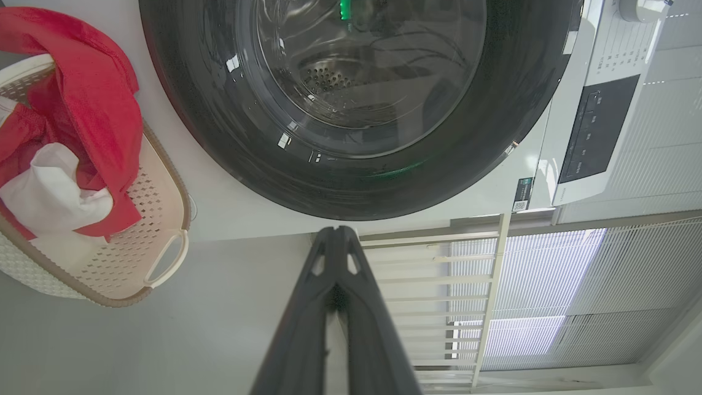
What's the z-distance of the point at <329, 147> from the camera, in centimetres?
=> 46.8 centimetres
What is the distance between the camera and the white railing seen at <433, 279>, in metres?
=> 1.938 metres
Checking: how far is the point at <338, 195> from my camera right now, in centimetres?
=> 46.3 centimetres
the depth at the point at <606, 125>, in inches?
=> 17.3 inches
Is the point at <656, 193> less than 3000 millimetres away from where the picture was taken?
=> Yes
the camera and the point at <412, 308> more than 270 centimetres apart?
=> No
